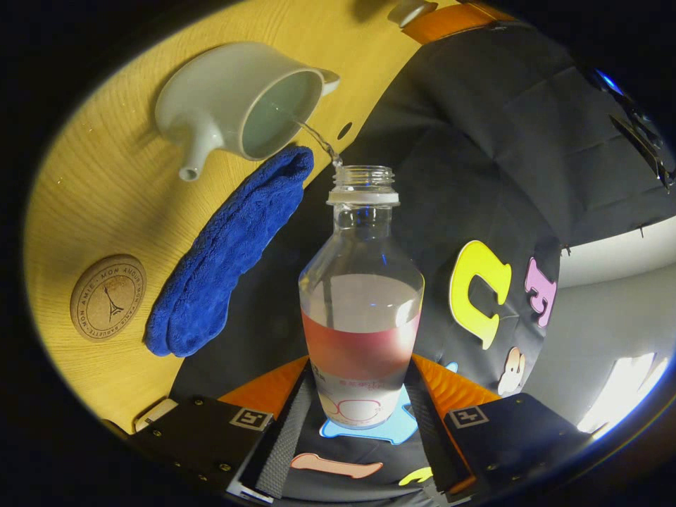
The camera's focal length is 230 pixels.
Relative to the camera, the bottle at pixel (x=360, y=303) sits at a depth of 8 cm.
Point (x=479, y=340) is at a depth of 58 cm.
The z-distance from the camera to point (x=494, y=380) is 56 cm.
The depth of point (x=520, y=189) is 73 cm.
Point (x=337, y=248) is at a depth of 10 cm.
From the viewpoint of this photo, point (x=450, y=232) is 63 cm away.
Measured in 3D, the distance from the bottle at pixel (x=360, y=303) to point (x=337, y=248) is 3 cm.
